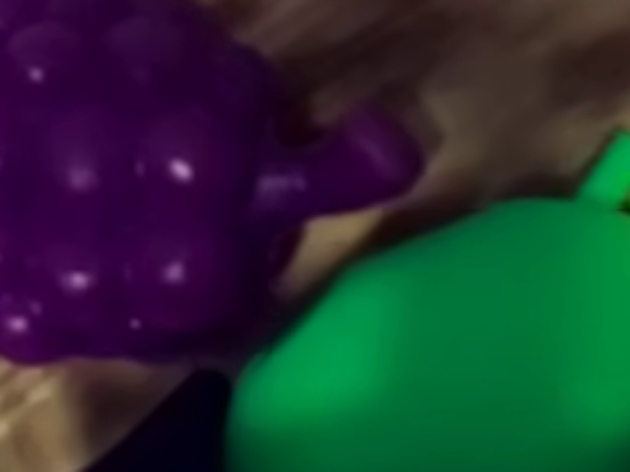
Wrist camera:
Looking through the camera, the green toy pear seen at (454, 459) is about 4 in away.
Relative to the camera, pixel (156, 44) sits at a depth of 5 in.
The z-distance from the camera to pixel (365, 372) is 4 in.
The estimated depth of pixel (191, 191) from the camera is 5 in.
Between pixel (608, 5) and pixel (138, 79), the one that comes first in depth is pixel (138, 79).
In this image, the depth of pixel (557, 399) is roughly 4 in.
